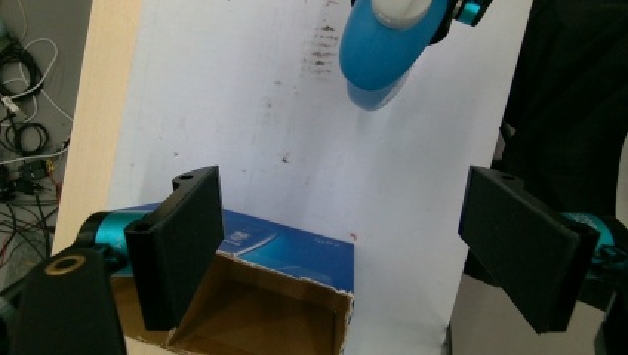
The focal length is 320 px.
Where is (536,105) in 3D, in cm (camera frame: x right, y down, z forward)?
(29.9, -9.7, 42.9)

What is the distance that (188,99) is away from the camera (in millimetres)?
444

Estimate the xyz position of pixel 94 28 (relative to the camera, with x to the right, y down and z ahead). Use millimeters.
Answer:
(-325, -220, 471)

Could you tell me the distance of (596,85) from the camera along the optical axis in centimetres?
38.3

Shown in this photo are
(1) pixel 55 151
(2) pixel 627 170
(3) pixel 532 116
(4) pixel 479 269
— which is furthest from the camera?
(1) pixel 55 151

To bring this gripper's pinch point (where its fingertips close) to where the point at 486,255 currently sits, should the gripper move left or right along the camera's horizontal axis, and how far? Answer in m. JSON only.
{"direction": "right", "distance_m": 0.041}

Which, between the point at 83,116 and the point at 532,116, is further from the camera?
the point at 83,116

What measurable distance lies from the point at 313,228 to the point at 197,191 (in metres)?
0.35

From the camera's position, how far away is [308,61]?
42.2cm

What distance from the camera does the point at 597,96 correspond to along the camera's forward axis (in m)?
0.38

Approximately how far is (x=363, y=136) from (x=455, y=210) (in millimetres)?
152

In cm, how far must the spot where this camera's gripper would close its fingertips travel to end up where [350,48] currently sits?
13.4

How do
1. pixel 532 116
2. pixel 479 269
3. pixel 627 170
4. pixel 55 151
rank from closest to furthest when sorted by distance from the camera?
pixel 627 170 < pixel 532 116 < pixel 479 269 < pixel 55 151

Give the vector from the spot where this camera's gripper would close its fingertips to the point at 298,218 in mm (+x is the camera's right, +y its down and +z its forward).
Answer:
(-31, 47, 321)

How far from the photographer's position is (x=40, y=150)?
3.981 ft

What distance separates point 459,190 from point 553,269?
1.201ft

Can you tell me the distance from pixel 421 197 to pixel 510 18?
0.810 feet

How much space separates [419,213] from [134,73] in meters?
0.44

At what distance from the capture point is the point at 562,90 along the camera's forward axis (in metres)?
0.41

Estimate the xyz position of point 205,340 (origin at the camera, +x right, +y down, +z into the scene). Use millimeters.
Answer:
(-105, 158, 308)

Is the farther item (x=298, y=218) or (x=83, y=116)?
(x=83, y=116)

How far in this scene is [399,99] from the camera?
0.41 meters

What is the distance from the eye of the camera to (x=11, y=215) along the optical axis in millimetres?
1239

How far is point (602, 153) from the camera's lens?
0.39 m

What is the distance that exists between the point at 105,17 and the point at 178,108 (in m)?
0.18

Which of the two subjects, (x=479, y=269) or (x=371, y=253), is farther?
(x=479, y=269)

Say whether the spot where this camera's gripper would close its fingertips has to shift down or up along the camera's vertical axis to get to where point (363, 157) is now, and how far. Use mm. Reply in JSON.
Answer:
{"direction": "up", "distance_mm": 34}
